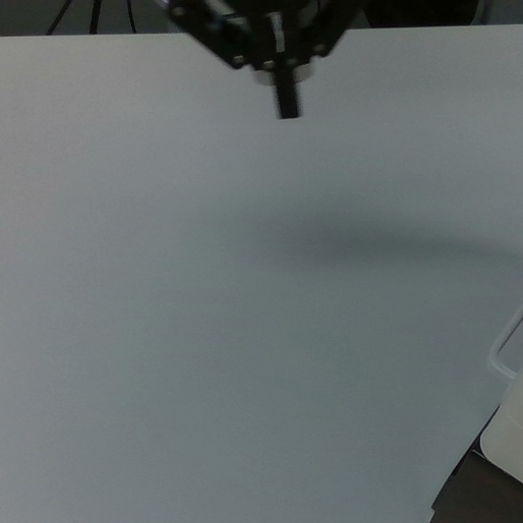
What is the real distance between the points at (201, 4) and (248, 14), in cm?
3.1
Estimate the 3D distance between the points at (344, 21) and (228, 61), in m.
0.077
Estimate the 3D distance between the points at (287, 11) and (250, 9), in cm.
2.2
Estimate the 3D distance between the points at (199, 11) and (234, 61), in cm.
3.8
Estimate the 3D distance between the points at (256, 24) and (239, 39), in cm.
3.2
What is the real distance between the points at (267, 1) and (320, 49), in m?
0.044
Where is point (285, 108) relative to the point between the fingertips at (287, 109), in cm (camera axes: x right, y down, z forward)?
-0.1, 0.0, -0.2
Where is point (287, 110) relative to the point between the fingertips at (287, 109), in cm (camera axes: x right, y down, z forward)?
0.0, 0.3, -0.8
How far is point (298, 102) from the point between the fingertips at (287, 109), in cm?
1.4
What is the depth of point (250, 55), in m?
0.572
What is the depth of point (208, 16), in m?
0.556
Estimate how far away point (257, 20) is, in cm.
54.2
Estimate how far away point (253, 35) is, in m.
0.550
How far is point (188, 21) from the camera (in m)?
0.548
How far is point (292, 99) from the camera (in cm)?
59.4
